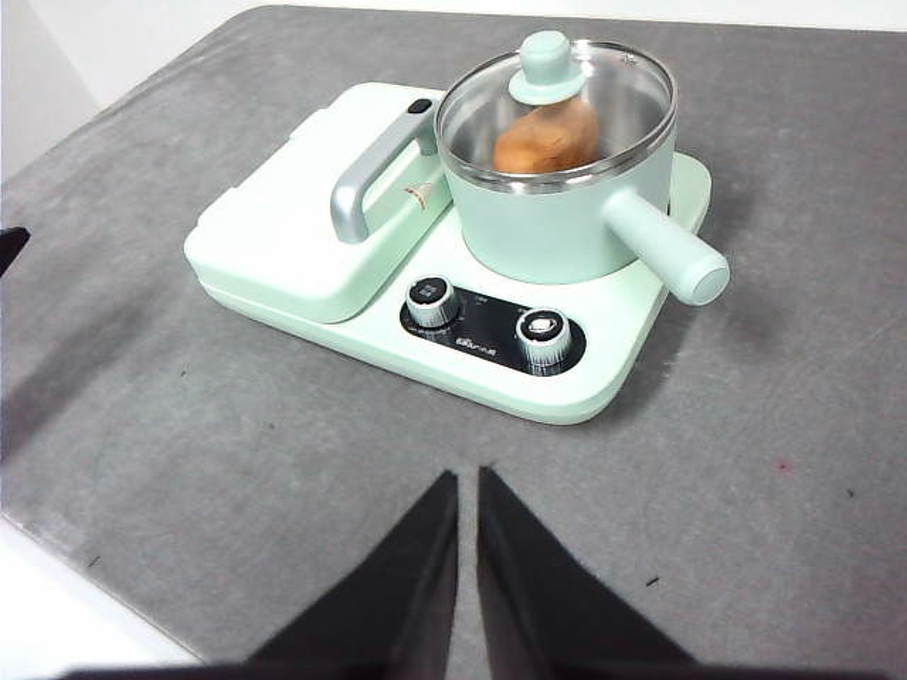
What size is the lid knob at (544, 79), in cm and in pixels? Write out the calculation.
Real size ≈ 4.3 cm
Edge pixels: (526, 38), (555, 103)
Apparent size = sqrt((555 - 526)^2 + (103 - 38)^2) = 71 px
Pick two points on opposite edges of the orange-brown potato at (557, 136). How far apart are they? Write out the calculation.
Real size ≈ 6.9 cm
Edge pixels: (493, 155), (597, 125)
Apparent size = sqrt((597 - 493)^2 + (155 - 125)^2) = 108 px
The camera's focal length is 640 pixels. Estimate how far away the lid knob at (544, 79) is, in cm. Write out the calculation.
Distance from the camera = focal length * real size / apparent size = 640 * 4.3 / 71 = 38.8 cm
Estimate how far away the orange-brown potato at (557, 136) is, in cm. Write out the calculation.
Distance from the camera = focal length * real size / apparent size = 640 * 6.9 / 108 = 40.9 cm
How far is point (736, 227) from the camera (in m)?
0.519
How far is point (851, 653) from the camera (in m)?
0.318
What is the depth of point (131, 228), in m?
0.689
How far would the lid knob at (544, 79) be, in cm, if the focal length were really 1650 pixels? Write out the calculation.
Distance from the camera = focal length * real size / apparent size = 1650 * 4.3 / 71 = 99.9 cm
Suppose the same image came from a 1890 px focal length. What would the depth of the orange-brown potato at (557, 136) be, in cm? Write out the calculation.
Distance from the camera = focal length * real size / apparent size = 1890 * 6.9 / 108 = 120.8 cm
